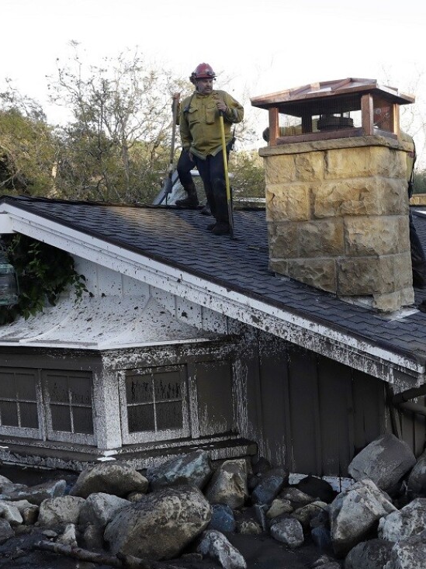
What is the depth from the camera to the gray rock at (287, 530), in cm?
585.4
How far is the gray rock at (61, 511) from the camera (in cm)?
600.0
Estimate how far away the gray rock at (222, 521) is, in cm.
601.6
